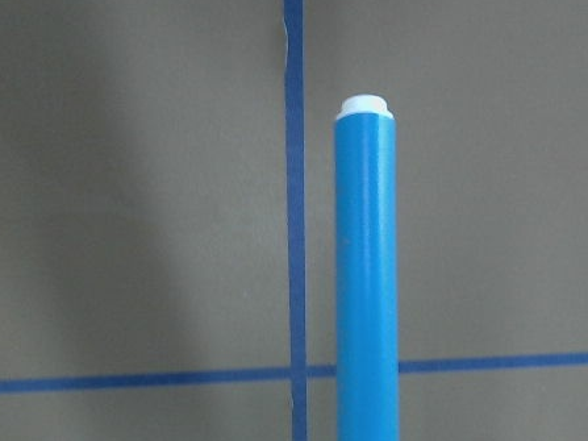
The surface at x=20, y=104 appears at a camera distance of 32.5 cm.
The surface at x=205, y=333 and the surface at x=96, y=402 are 8.4 cm apart.
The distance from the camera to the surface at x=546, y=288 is 37.5 cm.
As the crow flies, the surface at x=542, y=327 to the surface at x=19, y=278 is 32.4 cm.
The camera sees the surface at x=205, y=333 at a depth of 37.6 cm.
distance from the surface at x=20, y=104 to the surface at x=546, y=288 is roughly 32.3 cm
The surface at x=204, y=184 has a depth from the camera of 34.3 cm.
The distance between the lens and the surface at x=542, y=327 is 38.5 cm.
